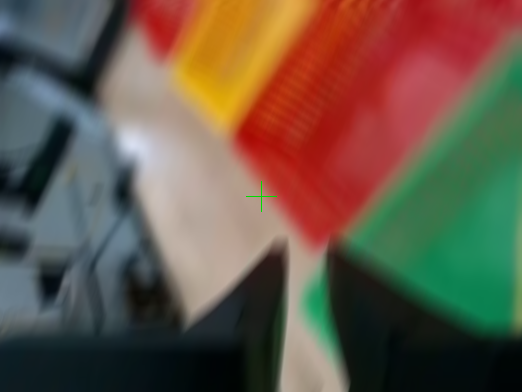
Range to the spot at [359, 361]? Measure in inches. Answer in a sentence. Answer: The estimated depth of the spot at [359, 361] from the camera is 3.0 inches.
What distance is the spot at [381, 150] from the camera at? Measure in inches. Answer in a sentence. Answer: From the viewpoint of this photo, the spot at [381, 150] is 8.6 inches away.
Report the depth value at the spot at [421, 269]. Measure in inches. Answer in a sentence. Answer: From where the picture was taken, the spot at [421, 269] is about 7.4 inches away.
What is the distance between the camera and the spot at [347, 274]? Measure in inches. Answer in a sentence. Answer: By my estimate, the spot at [347, 274] is 3.3 inches from the camera.
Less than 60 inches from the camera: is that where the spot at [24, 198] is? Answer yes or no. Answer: yes
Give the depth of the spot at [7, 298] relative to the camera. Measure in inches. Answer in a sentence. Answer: In this image, the depth of the spot at [7, 298] is roughly 80.7 inches.
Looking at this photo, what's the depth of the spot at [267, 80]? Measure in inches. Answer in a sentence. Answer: The scene depth at the spot at [267, 80] is 8.9 inches.
